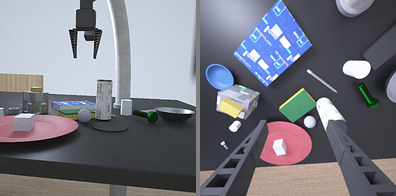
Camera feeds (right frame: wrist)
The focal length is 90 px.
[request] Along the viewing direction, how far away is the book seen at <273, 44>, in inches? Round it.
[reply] about 9 in
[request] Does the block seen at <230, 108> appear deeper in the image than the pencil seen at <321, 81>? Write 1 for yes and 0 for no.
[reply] 0
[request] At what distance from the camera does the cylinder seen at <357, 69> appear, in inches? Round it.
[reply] about 9 in
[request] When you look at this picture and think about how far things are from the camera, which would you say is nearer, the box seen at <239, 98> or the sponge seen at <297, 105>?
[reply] the box
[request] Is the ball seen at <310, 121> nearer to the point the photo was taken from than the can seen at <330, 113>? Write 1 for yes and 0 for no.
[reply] 0
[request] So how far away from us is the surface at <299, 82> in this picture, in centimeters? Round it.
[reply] about 30 cm
